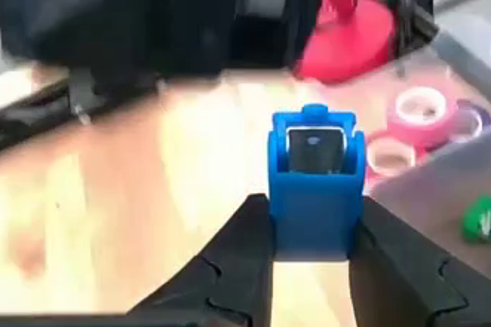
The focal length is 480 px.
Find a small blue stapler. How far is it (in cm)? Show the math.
Location: (315, 171)
Edge pixels: (317, 104), (317, 259)
Apparent size = 259 - 104 = 155 px
Actual size ≈ 3.1 cm
Depth = focal length × actual size / apparent size = 480 × 3.1 / 155 = 9.6 cm
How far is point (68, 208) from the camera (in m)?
0.530
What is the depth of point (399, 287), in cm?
7.1
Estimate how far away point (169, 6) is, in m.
0.141
